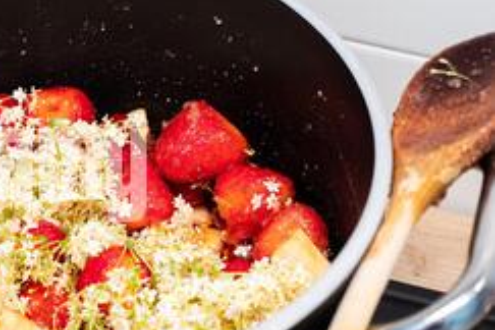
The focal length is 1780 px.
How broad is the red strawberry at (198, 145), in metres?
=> 0.034 metres, roughly.
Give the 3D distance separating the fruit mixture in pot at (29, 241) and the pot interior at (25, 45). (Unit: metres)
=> I get 0.093 metres.
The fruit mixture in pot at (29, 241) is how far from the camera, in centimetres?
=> Close to 65.2 centimetres.
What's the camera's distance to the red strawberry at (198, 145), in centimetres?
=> Close to 67.5 centimetres.
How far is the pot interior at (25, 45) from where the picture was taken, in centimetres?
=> 70.6 centimetres from the camera.
